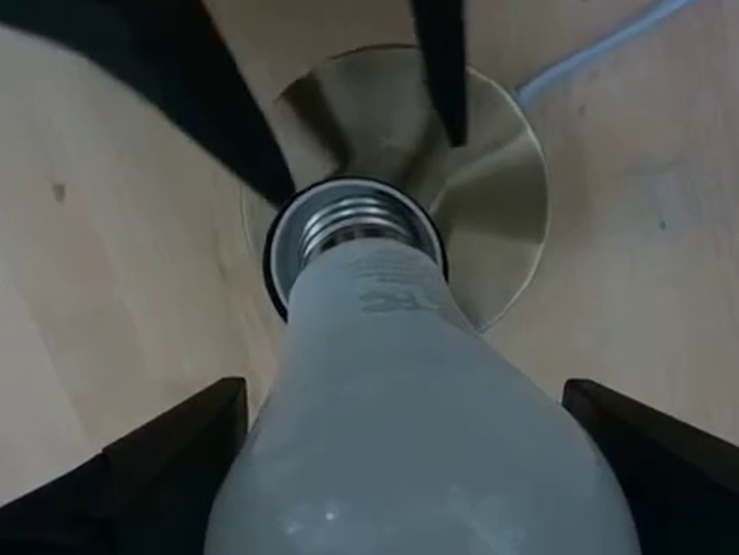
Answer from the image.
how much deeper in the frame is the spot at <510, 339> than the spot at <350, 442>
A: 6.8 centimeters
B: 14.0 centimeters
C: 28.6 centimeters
B

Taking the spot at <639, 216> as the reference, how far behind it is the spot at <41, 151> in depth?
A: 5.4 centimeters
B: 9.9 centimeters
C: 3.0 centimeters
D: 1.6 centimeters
C

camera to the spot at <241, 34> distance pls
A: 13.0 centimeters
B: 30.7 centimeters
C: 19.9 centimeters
C

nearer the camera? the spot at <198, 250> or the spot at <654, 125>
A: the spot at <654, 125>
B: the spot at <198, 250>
A

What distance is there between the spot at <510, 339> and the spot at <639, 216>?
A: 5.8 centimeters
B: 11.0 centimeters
A

